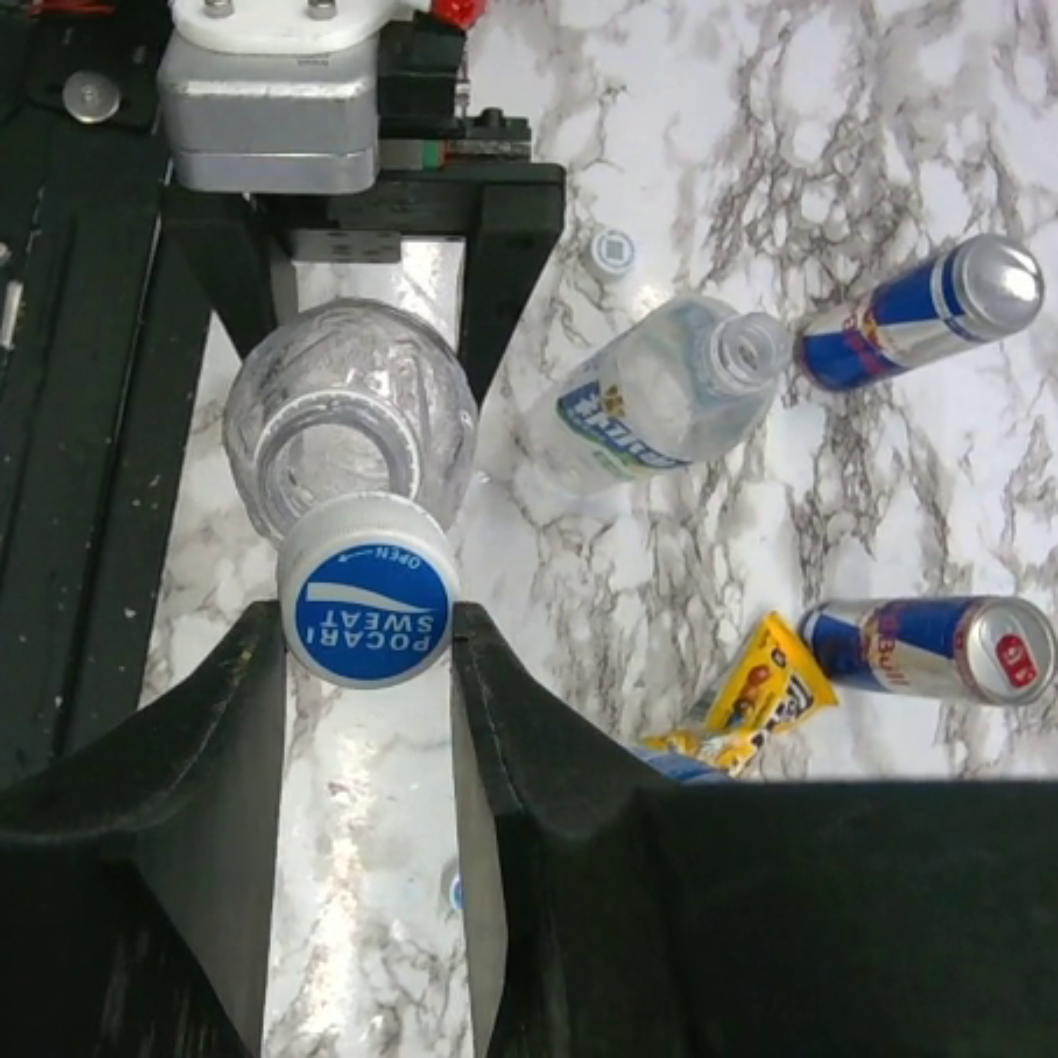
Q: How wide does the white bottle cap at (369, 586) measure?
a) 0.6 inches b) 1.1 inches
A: b)
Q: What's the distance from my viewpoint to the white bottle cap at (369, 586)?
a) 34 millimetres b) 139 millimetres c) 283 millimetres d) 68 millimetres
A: b)
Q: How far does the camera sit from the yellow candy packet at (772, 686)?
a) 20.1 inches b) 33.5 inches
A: a)
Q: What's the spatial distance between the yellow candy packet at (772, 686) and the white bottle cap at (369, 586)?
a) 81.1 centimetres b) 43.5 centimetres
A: b)
